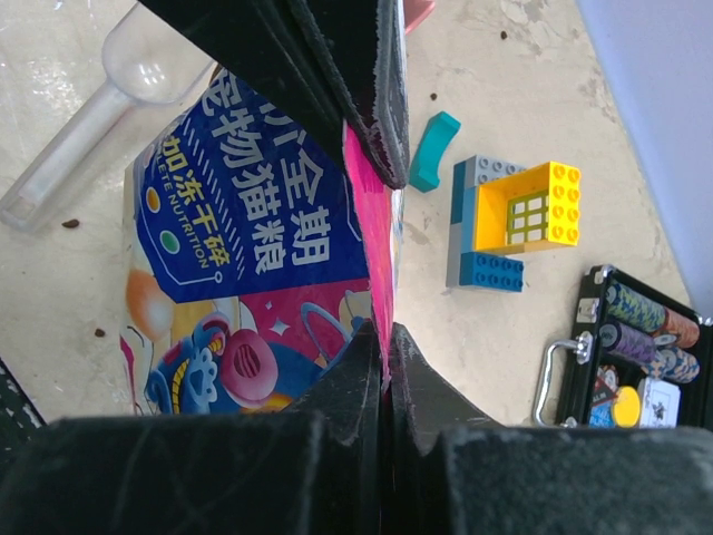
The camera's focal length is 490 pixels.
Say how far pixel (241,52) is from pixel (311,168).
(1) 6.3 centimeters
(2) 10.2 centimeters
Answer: (1) 6.3 centimeters
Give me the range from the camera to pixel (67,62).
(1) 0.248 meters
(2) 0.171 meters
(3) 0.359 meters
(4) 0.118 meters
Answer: (3) 0.359 meters
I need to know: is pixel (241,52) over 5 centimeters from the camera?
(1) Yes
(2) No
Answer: (1) Yes
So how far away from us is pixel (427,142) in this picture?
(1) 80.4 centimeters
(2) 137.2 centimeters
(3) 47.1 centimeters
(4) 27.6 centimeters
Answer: (3) 47.1 centimeters
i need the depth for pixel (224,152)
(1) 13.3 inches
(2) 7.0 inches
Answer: (2) 7.0 inches
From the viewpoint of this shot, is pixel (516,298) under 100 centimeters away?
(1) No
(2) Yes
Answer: (2) Yes
